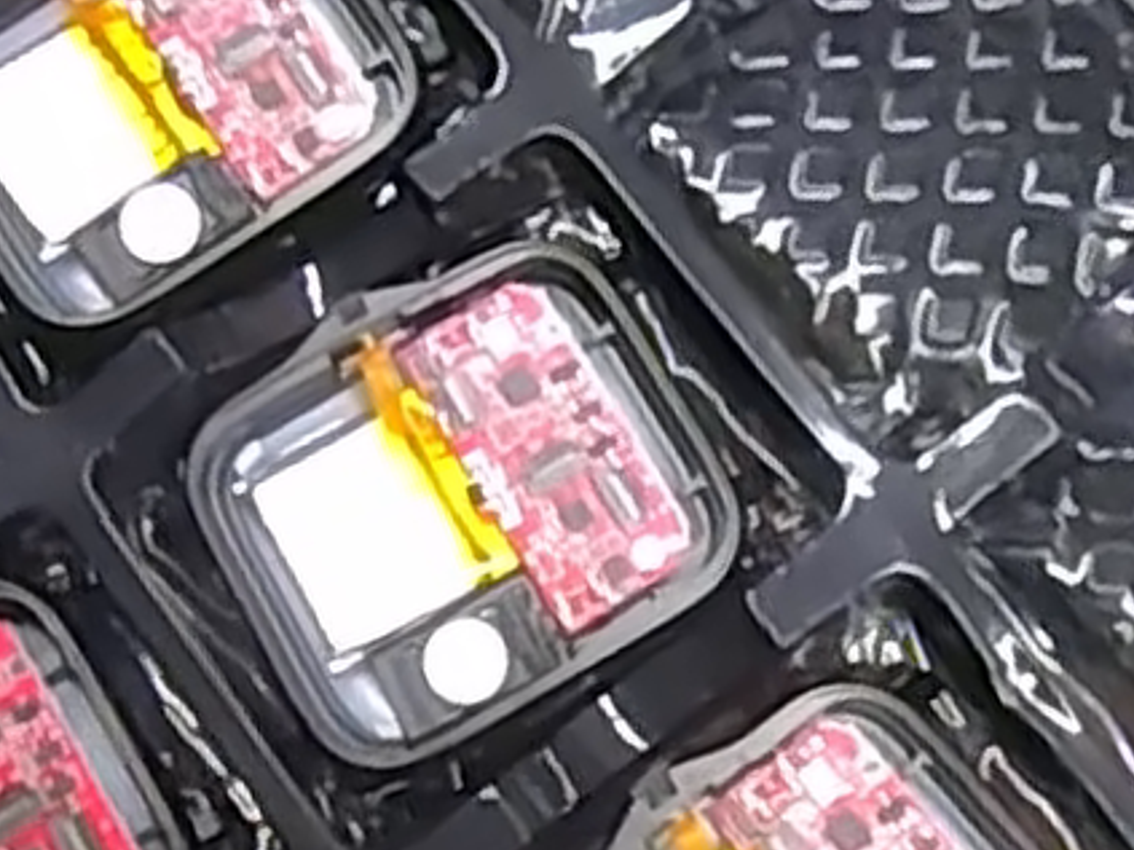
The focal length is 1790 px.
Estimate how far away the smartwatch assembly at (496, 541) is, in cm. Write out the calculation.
Edge pixels: (249, 625), (660, 381)
True span ≈ 4.2 cm
Apparent span = √((660 − 249)² + (625 − 381)²) = 478 px
Distance = focal length × true span ÷ apparent span = 1790 × 4.2 ÷ 478 = 15.7 cm
